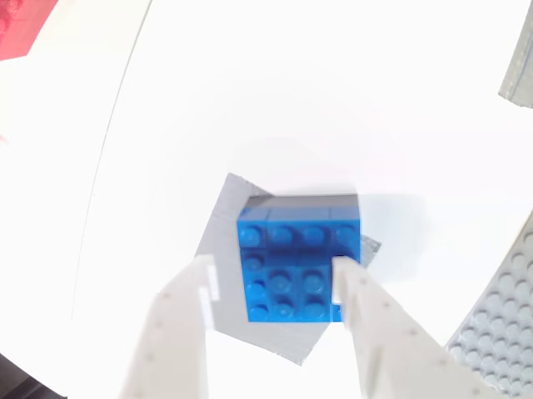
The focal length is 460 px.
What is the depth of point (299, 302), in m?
0.122
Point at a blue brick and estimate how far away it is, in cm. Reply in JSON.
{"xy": [291, 236], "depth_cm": 12.0}
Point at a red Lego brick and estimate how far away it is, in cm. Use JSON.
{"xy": [22, 17], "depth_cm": 10.9}
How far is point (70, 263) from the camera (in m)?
0.154
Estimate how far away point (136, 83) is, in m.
0.130
